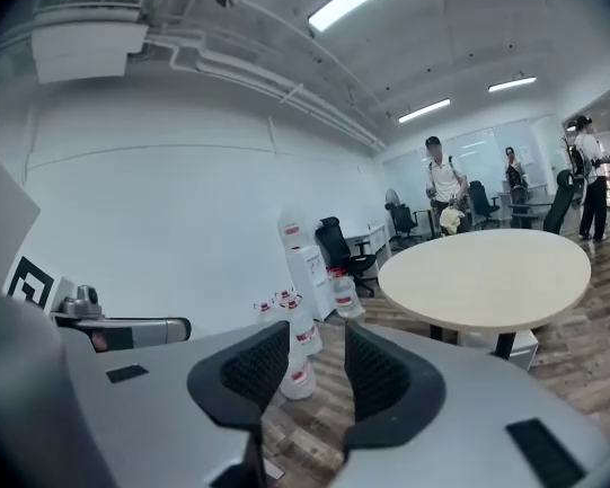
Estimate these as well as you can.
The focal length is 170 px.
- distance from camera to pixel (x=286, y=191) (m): 2.3
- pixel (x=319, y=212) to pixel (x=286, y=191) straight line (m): 0.7
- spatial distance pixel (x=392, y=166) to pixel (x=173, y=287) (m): 6.0
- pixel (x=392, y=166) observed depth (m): 4.8
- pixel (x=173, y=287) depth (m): 1.3
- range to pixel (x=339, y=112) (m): 2.6
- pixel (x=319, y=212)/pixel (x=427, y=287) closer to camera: pixel (x=427, y=287)
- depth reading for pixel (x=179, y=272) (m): 1.3
